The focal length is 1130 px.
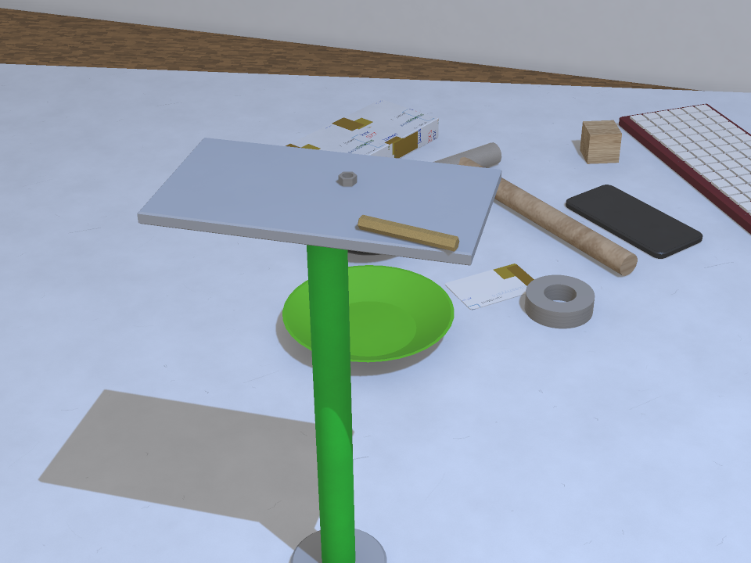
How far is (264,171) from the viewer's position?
2.240ft

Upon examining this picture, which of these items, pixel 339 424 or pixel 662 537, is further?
pixel 662 537

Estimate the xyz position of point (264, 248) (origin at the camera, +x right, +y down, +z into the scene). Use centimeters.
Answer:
(-11.9, -3.6, 121.8)

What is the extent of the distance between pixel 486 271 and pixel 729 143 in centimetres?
41.5

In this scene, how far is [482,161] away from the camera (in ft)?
4.435

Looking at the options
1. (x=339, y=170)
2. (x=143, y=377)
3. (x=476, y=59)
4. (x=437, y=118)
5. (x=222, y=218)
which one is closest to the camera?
(x=222, y=218)

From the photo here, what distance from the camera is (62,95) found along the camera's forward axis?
1.569 metres

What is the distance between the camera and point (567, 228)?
1.206 metres

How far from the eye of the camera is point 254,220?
2.077 feet

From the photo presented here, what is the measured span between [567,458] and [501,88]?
0.766m

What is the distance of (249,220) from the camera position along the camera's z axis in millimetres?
632

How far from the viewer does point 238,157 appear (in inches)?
27.52

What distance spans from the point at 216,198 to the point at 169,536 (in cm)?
32.5

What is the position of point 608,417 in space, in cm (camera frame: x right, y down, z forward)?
(20.1, 11.8, 97.5)

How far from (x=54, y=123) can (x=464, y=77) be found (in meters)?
2.291

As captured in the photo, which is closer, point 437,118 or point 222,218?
point 222,218

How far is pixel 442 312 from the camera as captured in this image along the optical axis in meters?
1.079
